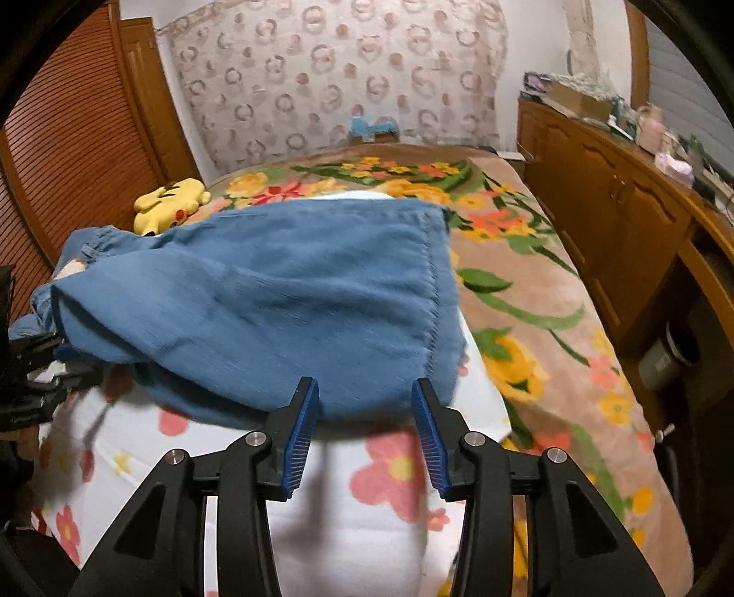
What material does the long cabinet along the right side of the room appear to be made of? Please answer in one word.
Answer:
Wood
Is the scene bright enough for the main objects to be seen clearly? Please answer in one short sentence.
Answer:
Yes, the scene is bright enough for the main objects to be seen clearly.
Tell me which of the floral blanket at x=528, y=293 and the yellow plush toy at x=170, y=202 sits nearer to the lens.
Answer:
The floral blanket.
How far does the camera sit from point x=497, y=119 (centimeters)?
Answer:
143.4 cm.
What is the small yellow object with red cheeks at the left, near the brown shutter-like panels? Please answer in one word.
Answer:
Toy
